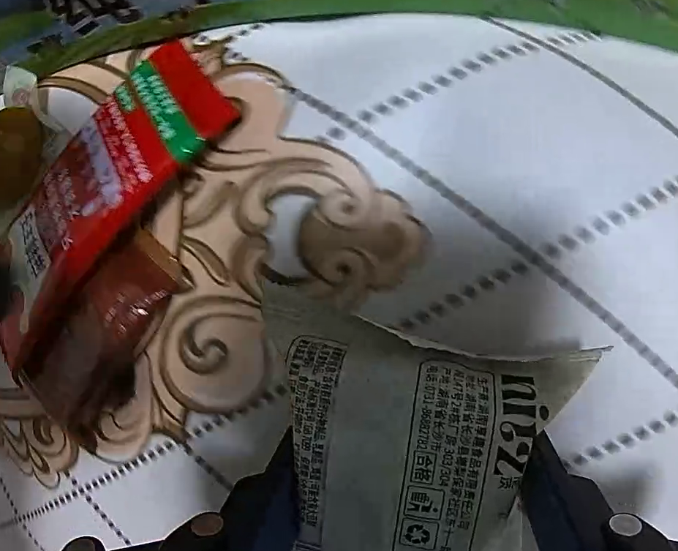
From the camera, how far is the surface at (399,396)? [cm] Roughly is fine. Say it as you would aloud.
Nine centimetres.
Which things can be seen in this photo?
Snack packets, a patterned cloth, gripper fingers
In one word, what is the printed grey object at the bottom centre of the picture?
Packet
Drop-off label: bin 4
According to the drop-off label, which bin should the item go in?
Bin 4
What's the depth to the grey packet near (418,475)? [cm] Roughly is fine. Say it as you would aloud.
Nine centimetres.
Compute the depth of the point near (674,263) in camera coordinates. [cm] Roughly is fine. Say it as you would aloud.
Ten centimetres.
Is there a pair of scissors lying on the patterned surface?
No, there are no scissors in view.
